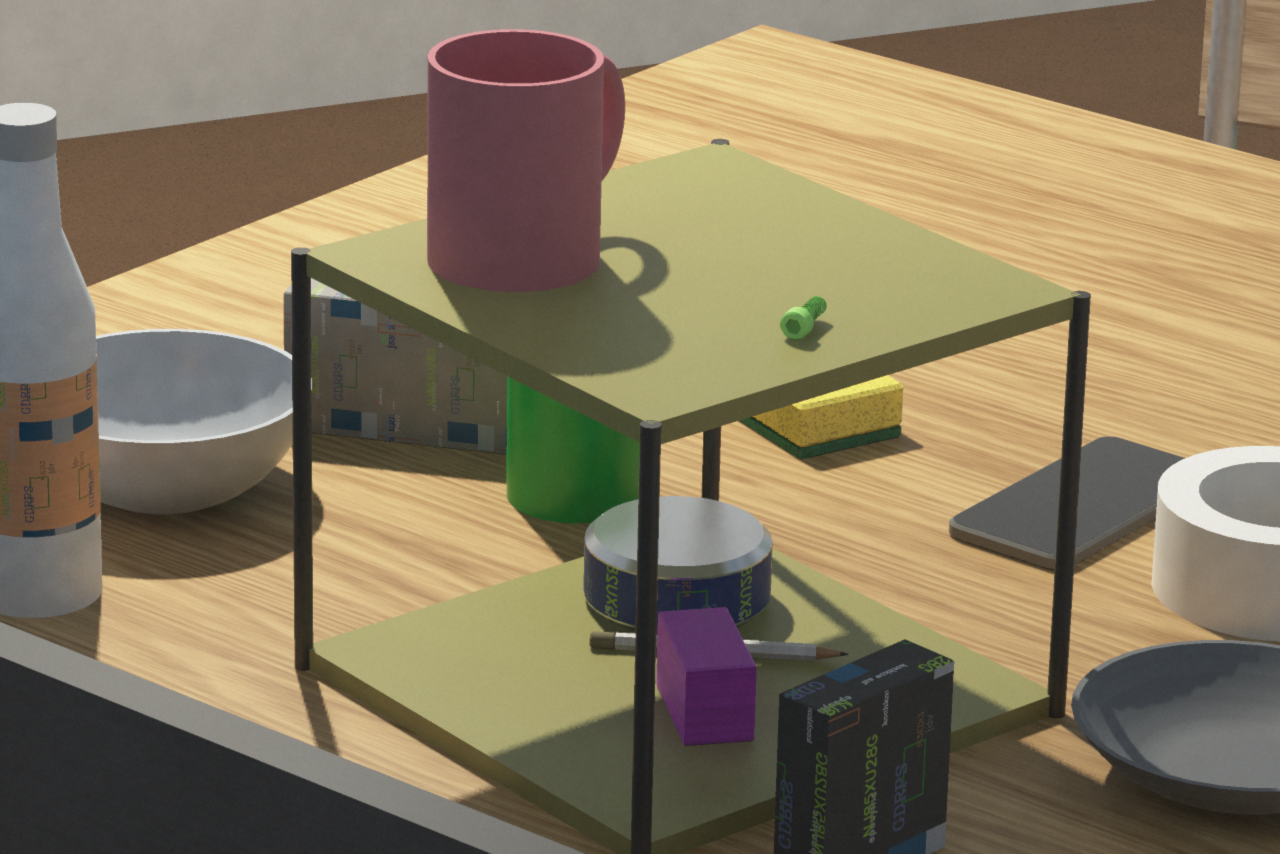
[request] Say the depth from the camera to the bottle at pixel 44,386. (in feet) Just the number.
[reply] 7.1
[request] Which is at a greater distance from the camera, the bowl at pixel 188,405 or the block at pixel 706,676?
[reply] bowl
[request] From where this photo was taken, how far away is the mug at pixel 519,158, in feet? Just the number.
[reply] 6.6
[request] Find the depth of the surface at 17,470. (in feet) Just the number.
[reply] 7.1
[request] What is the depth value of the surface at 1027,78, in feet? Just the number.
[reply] 19.1
